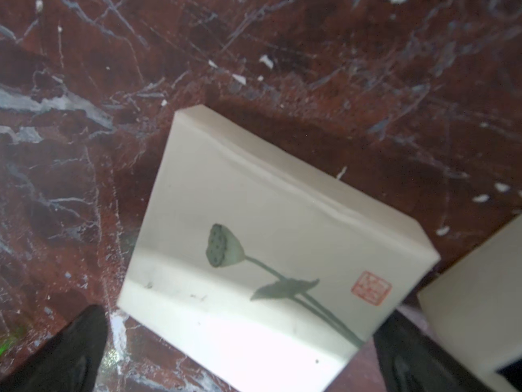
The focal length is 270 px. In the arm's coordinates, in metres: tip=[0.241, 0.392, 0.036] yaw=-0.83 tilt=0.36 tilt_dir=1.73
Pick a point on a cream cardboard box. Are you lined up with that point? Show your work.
Cream cardboard box: at (275, 265)
Going straight down, the gripper lands at: (243, 307)
Offset right in the picture ≈ 0.011 m
Offset up in the picture ≈ 0.017 m
Picture right, in the arm's axes = (cos(yaw), sin(yaw)) = (cos(-0.83), sin(-0.83)) = (0.675, -0.738)
Picture up, in the arm's axes = (-sin(yaw), cos(yaw)) = (0.738, 0.675)
Move = offset right * picture right + offset up * picture up = 0.011 * (0.675, -0.738) + 0.017 * (0.738, 0.675) = (0.020, 0.003) m
Goal = tip + move = (0.241, 0.392) + (0.020, 0.003) = (0.261, 0.395) m
Length of the move = sqrt(0.020^2 + 0.003^2) = 0.02022 m
Lined up (within 0.02 m)? 0.02022 >= 0.02, so no
